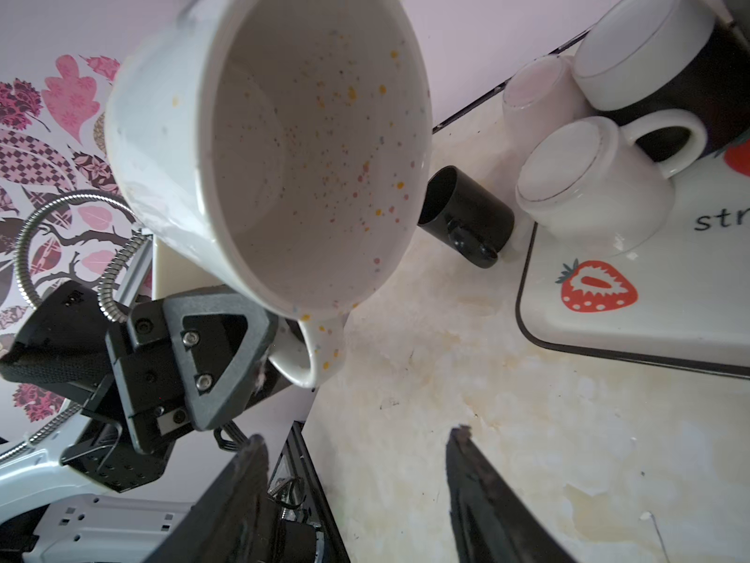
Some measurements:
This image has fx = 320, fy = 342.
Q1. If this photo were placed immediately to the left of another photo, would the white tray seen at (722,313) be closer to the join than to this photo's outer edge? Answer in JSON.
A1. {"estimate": "yes"}

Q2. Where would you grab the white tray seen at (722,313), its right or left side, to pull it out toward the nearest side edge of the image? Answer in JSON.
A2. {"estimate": "right"}

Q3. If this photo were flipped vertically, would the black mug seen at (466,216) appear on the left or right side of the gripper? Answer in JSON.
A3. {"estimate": "right"}

